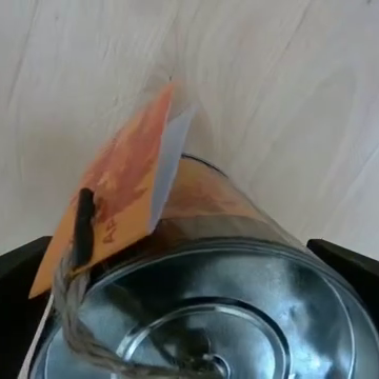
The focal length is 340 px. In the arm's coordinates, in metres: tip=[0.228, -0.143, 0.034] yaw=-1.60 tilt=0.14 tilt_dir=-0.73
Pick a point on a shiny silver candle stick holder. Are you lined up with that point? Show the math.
Shiny silver candle stick holder: pixel (231, 284)
Going straight down, the gripper lands at: (179, 252)
Offset right in the picture ≈ 0.004 m
Offset up in the picture ≈ 0.008 m (measured parallel to the ground, though from here the point appears below the landing spot)
Picture right, in the arm's axes = (cos(yaw), sin(yaw)) = (cos(-1.60), sin(-1.60)) = (-0.029, -1.000)
Picture up, in the arm's axes = (-sin(yaw), cos(yaw)) = (1.000, -0.029)
Move = offset right * picture right + offset up * picture up = 0.004 * (-0.029, -1.000) + 0.008 * (1.000, -0.029) = (0.008, -0.004) m
Target = tip + move = (0.228, -0.143) + (0.008, -0.004) = (0.236, -0.147) m
Distance to move = sqrt(0.008^2 + (-0.004)^2) = 0.009 m
Lined up (within 0.02 m)? 0.009 < 0.02, so yes
